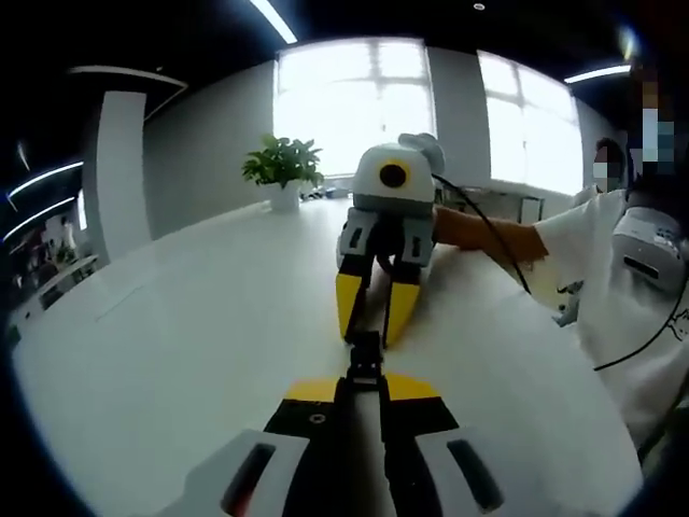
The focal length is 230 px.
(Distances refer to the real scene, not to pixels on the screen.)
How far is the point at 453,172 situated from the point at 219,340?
8.115 ft

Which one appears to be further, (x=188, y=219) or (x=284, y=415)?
(x=188, y=219)

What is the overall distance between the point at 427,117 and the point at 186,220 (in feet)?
10.621

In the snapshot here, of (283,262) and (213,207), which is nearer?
(283,262)

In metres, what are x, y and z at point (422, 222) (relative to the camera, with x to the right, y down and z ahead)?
(0.066, -0.048, 0.212)

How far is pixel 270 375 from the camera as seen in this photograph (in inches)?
5.36

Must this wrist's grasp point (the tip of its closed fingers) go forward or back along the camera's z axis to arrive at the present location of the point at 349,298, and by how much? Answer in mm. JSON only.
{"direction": "forward", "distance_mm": 51}

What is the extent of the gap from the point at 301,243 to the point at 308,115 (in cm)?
233.3

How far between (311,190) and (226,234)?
40.02 inches

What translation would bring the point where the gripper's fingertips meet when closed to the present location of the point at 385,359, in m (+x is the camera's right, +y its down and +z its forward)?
(0.024, 0.010, 0.024)

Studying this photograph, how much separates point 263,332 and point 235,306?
0.066 m

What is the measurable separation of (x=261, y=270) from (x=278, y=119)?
2511 millimetres

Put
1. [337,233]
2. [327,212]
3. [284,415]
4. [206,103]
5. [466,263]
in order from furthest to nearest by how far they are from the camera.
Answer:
[206,103]
[327,212]
[337,233]
[466,263]
[284,415]

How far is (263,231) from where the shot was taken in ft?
1.864

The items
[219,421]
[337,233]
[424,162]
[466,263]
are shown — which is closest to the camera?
[219,421]

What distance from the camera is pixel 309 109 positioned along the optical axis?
1995mm

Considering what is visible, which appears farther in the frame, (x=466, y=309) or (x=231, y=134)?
(x=231, y=134)

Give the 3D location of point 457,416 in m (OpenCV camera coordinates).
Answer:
(0.056, 0.080, 0.098)

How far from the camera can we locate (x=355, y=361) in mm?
135

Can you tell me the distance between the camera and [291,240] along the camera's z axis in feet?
1.470

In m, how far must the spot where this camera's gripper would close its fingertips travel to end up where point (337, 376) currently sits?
0.021

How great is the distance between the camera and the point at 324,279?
272mm

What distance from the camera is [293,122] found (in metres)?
2.064

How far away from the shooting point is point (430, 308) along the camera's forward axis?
0.662ft

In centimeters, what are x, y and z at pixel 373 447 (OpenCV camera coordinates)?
(0.9, 8.7, 8.8)

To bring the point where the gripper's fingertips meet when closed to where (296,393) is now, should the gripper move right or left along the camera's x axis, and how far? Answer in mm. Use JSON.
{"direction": "left", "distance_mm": 23}

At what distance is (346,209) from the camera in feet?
2.667
